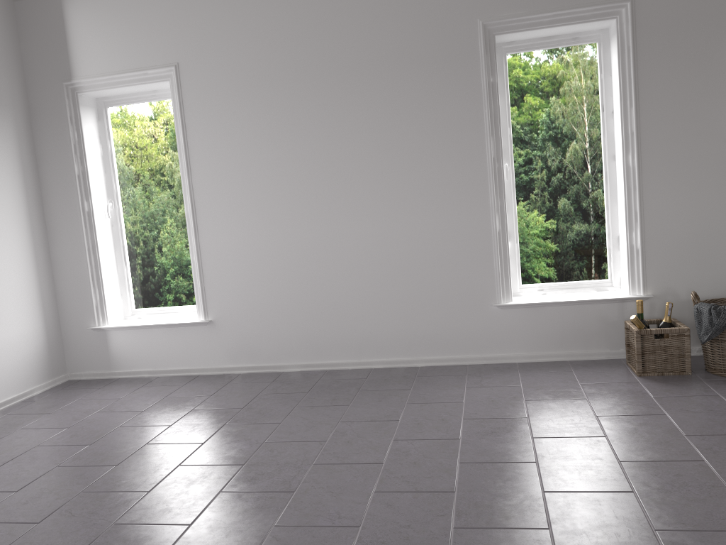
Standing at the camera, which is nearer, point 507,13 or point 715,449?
point 715,449

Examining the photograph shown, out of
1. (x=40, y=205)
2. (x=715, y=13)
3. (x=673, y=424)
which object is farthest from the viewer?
(x=40, y=205)

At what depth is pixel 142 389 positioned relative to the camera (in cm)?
408

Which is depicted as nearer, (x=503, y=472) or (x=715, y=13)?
(x=503, y=472)

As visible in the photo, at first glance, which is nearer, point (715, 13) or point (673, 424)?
point (673, 424)

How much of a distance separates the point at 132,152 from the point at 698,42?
3713 mm

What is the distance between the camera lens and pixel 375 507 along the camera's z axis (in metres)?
2.21

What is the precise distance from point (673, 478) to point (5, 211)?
4.03m

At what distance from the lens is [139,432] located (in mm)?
3241

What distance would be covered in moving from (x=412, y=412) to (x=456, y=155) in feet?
5.29

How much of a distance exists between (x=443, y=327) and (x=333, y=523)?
2025 millimetres

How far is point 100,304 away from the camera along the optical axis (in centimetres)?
446

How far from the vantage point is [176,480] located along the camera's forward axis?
8.53ft

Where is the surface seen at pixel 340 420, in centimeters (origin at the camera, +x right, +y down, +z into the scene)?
(-11, 74, 316)

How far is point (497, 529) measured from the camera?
78.4 inches

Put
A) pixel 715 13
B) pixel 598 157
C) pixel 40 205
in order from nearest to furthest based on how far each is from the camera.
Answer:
pixel 715 13 → pixel 598 157 → pixel 40 205

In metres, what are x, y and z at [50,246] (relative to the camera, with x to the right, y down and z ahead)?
(-2.21, -0.18, 4.45)

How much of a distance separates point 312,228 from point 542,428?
1.97 metres

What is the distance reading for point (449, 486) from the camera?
2320 mm

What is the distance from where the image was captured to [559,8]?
11.9 ft

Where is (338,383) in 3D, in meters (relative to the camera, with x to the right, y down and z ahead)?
(-0.15, 0.67, 3.81)

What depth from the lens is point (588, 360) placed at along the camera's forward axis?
12.5 feet

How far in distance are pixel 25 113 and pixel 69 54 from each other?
1.67 feet
